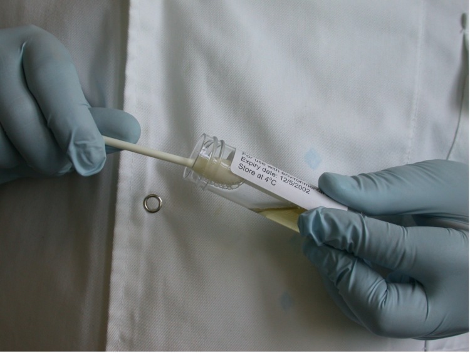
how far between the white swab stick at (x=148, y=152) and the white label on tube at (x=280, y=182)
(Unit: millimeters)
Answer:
About 64 millimeters apart.
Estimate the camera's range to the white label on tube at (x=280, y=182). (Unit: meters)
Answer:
I'd estimate 0.249 meters.
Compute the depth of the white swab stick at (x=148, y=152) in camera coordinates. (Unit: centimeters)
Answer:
24.5 centimeters, roughly.
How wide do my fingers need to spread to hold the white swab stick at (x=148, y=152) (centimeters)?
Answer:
0.3 centimeters wide.
